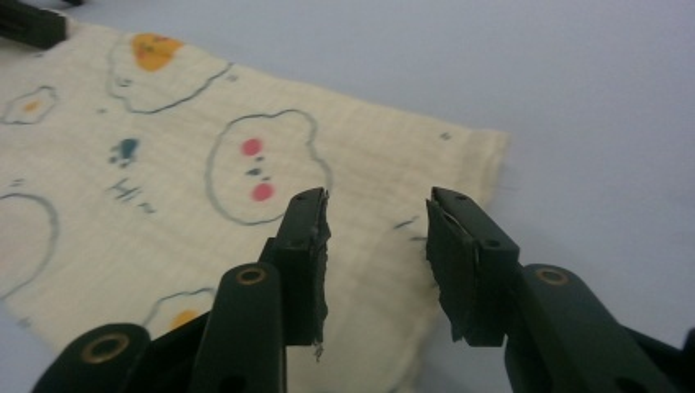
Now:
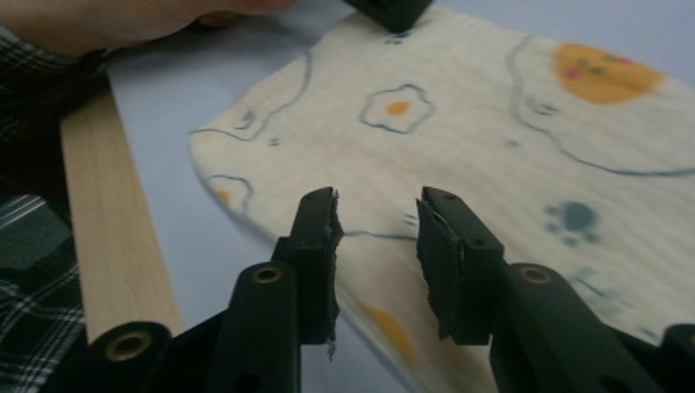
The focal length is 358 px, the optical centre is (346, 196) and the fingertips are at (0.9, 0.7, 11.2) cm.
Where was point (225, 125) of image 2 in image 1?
out of view
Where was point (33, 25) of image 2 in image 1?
out of view
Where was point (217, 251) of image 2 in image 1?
out of view
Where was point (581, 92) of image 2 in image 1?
[144, 65]
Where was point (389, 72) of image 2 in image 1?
[29, 80]
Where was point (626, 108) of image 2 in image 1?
[164, 70]
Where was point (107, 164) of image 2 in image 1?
out of view
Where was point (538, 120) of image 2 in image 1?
[121, 91]
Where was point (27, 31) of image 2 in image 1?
out of view
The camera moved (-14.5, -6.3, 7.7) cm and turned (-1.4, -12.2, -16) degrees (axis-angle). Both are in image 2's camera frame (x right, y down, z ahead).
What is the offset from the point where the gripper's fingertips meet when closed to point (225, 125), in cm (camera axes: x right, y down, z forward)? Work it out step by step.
In image 1: out of view, so can't triangulate
Estimated depth ≈ 18.7 cm
Right of the camera = (x - centre x) * depth / focal length = (225 - 346) * 18.7 / 358 = -6.3 cm
Down from the camera = (y - centre y) * depth / focal length = (125 - 196) * 18.7 / 358 = -3.7 cm
Offset = (right, down, depth) - fingertips = (-6.3, -3.7, 18.7) - (0.9, 0.7, 11.2) = (-7.2, -4.4, 7.5) cm
Is that point where the fingertips would close? no
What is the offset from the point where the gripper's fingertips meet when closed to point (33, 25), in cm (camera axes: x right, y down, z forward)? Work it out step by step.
In image 1: out of view, so can't triangulate
Estimated depth ≈ 18.3 cm
Right of the camera ≈ -16.2 cm
Down from the camera ≈ -8.8 cm
Offset = (right, down, depth) - fingertips = (-16.2, -8.8, 18.3) - (0.9, 0.7, 11.2) = (-17.1, -9.5, 7.1) cm
Is that point where the fingertips would close? no
